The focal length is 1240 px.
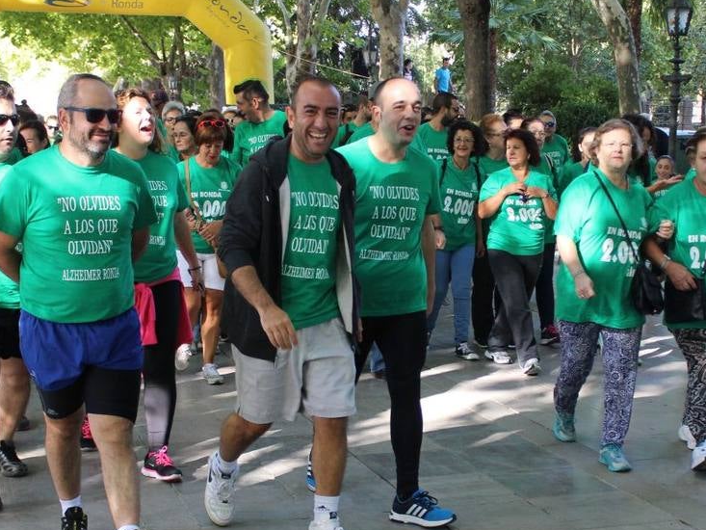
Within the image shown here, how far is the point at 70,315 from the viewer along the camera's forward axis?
194 inches

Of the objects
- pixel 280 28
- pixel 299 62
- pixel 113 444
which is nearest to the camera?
pixel 113 444

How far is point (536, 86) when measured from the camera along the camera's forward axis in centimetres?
2932

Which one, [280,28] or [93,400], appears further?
[280,28]

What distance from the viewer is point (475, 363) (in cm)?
999

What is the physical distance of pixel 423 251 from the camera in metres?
5.86

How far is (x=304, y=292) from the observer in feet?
17.0

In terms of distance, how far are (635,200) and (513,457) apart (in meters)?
1.60

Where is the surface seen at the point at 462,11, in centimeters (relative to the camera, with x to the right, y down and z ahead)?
(150, -345, 1708)

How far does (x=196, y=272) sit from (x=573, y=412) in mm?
2403

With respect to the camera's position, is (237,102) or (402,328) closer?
(402,328)

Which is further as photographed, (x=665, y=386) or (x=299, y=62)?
(x=299, y=62)

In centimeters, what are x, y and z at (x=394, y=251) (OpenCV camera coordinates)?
(19, -6, 562)

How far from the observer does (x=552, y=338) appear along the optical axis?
35.5 ft

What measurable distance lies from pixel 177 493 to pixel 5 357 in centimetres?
110

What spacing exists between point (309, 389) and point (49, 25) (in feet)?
99.5

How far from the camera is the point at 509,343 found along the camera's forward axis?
10.3 meters

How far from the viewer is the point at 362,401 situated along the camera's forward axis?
28.0 ft

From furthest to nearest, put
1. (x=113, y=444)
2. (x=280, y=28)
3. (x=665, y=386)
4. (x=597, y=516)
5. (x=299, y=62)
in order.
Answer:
(x=280, y=28) → (x=299, y=62) → (x=665, y=386) → (x=597, y=516) → (x=113, y=444)

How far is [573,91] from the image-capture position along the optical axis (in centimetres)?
2868

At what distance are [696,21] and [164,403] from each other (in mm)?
40984

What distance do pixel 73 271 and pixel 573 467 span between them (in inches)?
127

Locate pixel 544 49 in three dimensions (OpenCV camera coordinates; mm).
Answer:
(6057, -6787, 39557)
